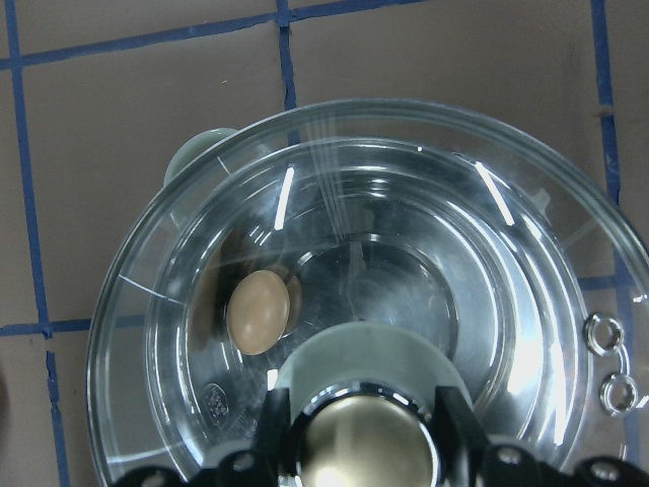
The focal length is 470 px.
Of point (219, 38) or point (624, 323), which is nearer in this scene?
point (624, 323)

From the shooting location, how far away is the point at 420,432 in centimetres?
13.3

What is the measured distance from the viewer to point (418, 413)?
135 millimetres

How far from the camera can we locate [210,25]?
394 millimetres

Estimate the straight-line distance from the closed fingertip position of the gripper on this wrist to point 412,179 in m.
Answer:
0.12

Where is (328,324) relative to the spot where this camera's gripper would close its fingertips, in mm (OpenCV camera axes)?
(-11, -2, 164)

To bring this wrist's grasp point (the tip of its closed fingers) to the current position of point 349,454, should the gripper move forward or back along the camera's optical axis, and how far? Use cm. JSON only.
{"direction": "back", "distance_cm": 2.7}

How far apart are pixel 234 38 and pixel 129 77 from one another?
98 millimetres

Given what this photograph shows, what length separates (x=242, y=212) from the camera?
23.8 cm

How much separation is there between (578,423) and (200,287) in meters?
0.20

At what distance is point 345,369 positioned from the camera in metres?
0.15

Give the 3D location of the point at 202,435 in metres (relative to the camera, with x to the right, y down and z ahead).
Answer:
(-0.065, 0.101, 0.248)

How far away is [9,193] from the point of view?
423 mm

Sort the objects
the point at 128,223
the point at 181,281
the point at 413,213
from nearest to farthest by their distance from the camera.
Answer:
the point at 181,281 < the point at 413,213 < the point at 128,223

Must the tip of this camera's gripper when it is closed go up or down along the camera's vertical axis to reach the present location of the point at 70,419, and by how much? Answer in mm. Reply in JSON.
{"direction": "down", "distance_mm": 100}

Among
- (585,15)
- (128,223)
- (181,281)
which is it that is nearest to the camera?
(181,281)

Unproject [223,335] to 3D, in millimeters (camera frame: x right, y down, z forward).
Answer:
(-64, 57, 293)

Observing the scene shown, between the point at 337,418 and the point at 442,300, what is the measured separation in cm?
17.3

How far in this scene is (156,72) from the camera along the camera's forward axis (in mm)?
401

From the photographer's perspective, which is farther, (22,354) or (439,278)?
(22,354)

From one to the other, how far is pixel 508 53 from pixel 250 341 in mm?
290

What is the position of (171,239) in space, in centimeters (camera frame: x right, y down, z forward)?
(-7.2, -0.2, 22.0)

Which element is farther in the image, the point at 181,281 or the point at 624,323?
the point at 624,323

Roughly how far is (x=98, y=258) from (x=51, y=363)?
10.7cm

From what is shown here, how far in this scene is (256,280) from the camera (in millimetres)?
317

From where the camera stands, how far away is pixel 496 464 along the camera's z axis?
108 mm

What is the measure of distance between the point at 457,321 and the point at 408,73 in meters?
0.20
